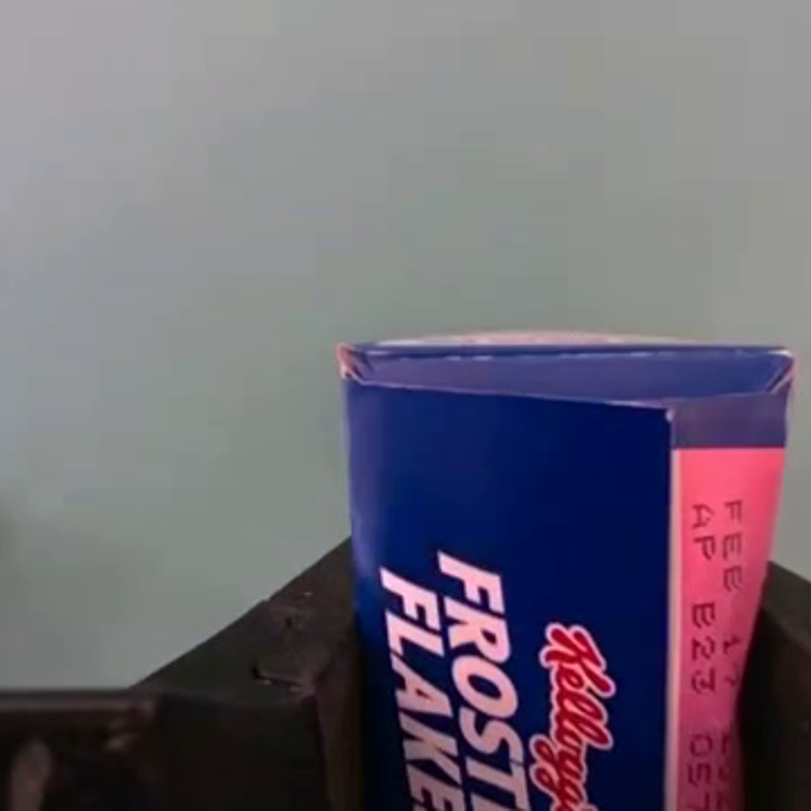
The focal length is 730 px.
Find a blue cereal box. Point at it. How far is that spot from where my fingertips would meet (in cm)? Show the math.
Where the fingertips would meet: pixel (533, 541), depth ≈ 11.0 cm
Blue cereal box: pixel (566, 458), depth ≈ 6.1 cm
Ahead = object depth - fingertip depth = 6.1 - 11.0 = -4.9 cm
Right of the fingertips ≈ -0.2 cm
Down from the fingertips ≈ -1.5 cm
Total distance = √(ahead² + right² + down²) = √((-4.9)² + (-0.2)² + (-1.5)²) = 5.1 cm
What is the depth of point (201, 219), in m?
0.24
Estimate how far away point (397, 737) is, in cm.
7.2
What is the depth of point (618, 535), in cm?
6.1
